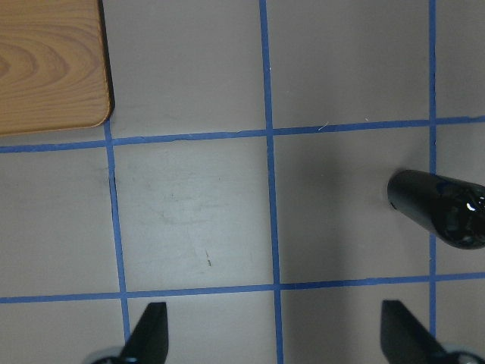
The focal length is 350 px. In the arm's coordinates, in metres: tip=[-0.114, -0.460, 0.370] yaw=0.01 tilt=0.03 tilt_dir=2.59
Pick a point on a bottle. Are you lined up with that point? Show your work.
Bottle: pixel (445, 205)
Spot straight below the gripper: (258, 198)
Gap right in the picture ≈ 0.197 m
Gap up in the picture ≈ 0.014 m
Picture right, in the arm's axes = (cos(yaw), sin(yaw)) = (cos(0.01), sin(0.01)) = (1.000, 0.010)
Picture up, in the arm's axes = (-sin(yaw), cos(yaw)) = (-0.010, 1.000)
Move = gap right * picture right + gap up * picture up = 0.197 * (1.000, 0.010) + 0.014 * (-0.010, 1.000) = (0.197, 0.016) m
New position = tip + move = (-0.114, -0.460) + (0.197, 0.016) = (0.083, -0.444) m
Length of the move = sqrt(0.197^2 + 0.016^2) = 0.198 m
Lined up (within 0.02 m)? 0.198 >= 0.02, so no
